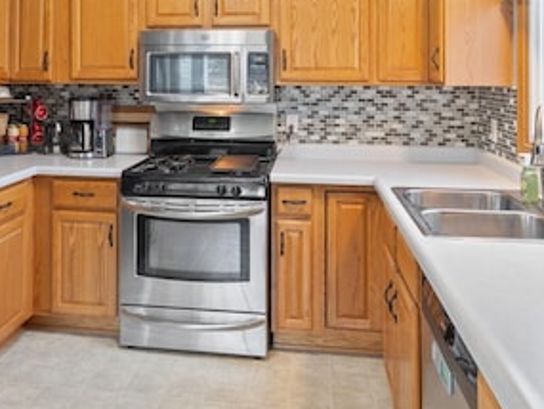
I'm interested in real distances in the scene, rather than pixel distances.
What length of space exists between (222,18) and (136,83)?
0.60 meters

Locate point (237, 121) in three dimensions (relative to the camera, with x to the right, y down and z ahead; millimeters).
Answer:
(-198, -480, 3360)

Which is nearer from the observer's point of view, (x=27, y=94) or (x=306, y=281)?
(x=306, y=281)

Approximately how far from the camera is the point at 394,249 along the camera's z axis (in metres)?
2.21

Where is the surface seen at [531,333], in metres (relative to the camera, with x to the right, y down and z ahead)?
(0.44, 0.21, 1.06)

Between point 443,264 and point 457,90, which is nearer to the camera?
point 443,264

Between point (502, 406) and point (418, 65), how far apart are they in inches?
92.4

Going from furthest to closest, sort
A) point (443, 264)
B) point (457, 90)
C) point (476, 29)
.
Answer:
point (457, 90), point (476, 29), point (443, 264)

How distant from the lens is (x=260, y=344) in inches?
116

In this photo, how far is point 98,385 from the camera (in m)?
2.70

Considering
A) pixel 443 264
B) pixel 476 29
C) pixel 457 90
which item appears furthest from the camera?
pixel 457 90

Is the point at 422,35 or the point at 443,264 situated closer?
the point at 443,264

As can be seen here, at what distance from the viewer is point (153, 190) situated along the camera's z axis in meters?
2.87

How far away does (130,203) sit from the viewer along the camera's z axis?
289cm

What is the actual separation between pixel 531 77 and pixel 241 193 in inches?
55.1

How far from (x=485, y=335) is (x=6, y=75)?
3011mm

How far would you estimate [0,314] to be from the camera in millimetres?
2834

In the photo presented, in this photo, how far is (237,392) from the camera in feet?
8.71

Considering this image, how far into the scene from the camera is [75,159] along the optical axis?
329 centimetres

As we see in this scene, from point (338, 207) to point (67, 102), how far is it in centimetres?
181

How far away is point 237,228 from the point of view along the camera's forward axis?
113 inches

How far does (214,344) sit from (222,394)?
35 cm

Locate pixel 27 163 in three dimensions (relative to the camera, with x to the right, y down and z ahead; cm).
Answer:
(-129, -22, 310)
